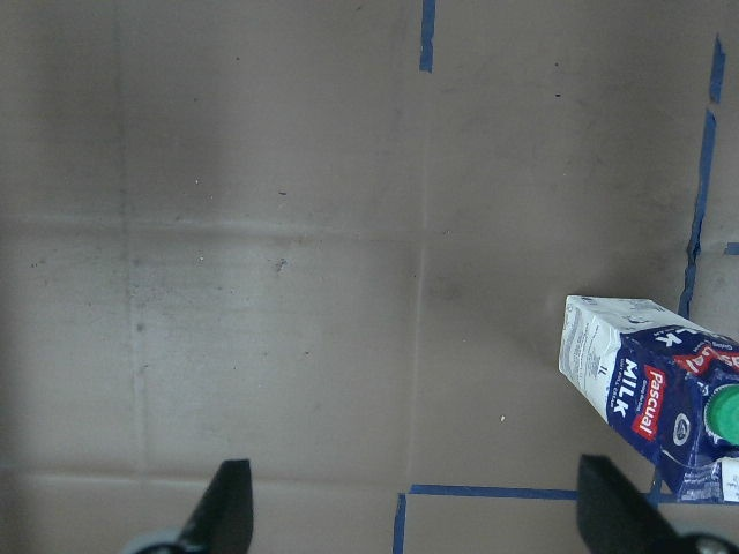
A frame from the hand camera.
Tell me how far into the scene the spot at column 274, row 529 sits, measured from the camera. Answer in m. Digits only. 0.510
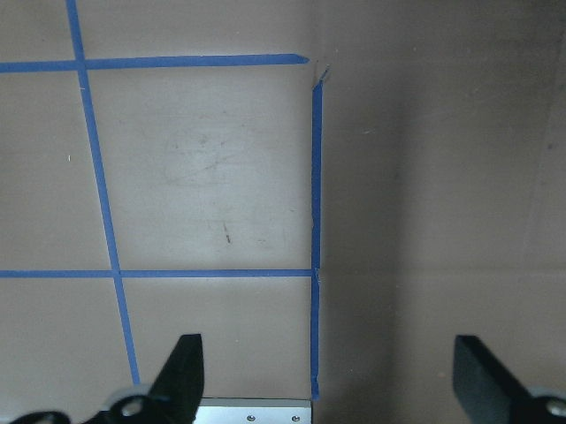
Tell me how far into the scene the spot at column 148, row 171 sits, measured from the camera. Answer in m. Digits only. 0.452
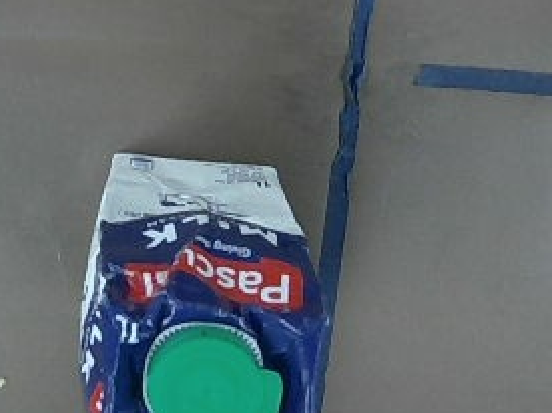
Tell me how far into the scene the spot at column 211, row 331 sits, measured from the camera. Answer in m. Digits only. 0.247
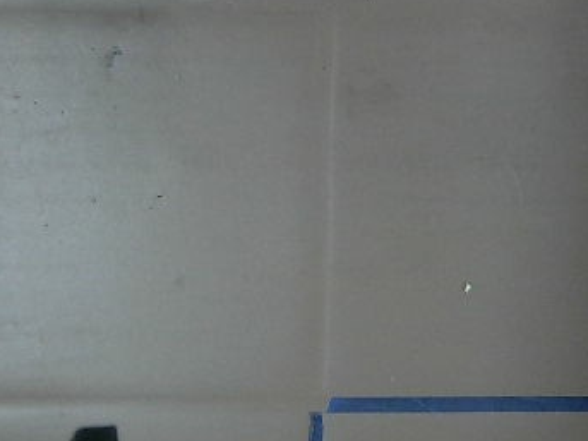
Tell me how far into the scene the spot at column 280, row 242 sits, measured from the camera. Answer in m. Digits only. 0.460
